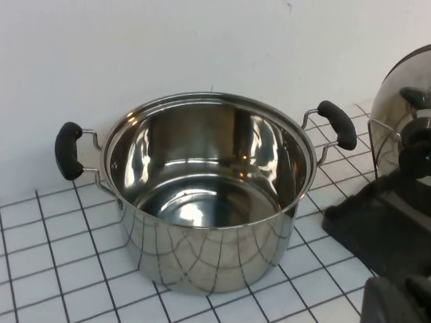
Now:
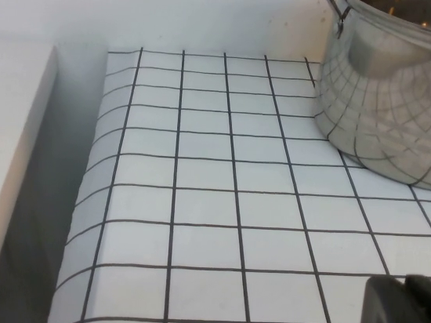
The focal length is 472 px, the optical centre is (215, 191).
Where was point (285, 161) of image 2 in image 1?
[111, 308]
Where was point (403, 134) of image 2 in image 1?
[188, 271]
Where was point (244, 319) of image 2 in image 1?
out of view
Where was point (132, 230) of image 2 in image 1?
out of view
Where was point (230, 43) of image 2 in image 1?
[38, 185]
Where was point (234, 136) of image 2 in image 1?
[64, 295]
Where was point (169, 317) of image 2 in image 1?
out of view
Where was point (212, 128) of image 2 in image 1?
[43, 293]
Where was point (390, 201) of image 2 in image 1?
[194, 318]
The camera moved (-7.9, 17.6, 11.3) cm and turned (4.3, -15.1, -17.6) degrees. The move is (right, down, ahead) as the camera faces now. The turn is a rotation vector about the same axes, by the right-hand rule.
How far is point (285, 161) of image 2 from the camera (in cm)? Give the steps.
Match in image 1: (111, 308)
Lens distortion: small
With the camera's turn undone = (111, 308) rotated by (-4.3, 15.1, 17.6) degrees = (199, 324)
Shift in y = 324 - 161 = 163 px
Pixels from centre = 324 - 191 = 133 px
Depth = (focal length * move down - pixels from centre * move ahead) / shift = (472 * 17.6 - 133 * 11.3) / 163 = (8307.2 - 1502.9) / 163 = 6804.3 / 163 = 41.7 cm
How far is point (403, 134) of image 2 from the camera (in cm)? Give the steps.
Match in image 1: (188, 271)
Lens distortion: small
With the camera's turn undone = (188, 271) rotated by (-4.3, 15.1, 17.6) degrees = (283, 316)
Shift in y = 316 - 134 = 182 px
Pixels from centre = 316 - 191 = 125 px
Depth = (focal length * move down - pixels from centre * move ahead) / shift = (472 * 17.6 - 125 * 11.3) / 182 = (8307.2 - 1412.5) / 182 = 6894.7 / 182 = 37.9 cm
